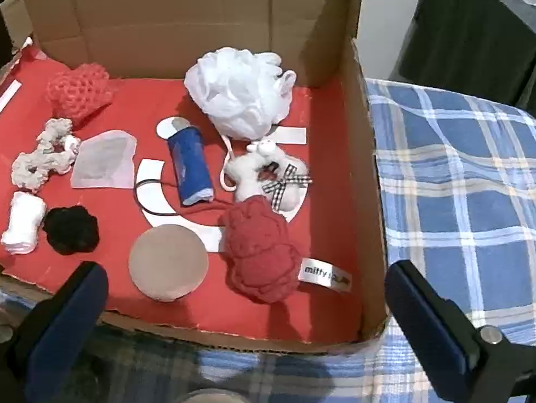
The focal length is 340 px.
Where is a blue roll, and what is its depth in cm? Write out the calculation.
Pixel: (189, 166)
Edge pixels: (174, 169), (206, 162)
Apparent span = sqrt((206 - 174)^2 + (169 - 162)^2) = 33 px
True span ≈ 2.6 cm
Distance from the camera = focal length * true span / apparent span = 340 * 2.6 / 33 = 26.8 cm
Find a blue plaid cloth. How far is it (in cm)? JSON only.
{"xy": [491, 204], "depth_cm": 23.1}
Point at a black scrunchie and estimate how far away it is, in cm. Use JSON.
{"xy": [72, 229], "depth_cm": 20.5}
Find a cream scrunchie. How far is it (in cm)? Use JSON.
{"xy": [44, 160], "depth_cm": 25.3}
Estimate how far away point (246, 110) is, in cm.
25.5
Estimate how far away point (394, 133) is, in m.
0.291
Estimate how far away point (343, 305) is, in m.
0.180
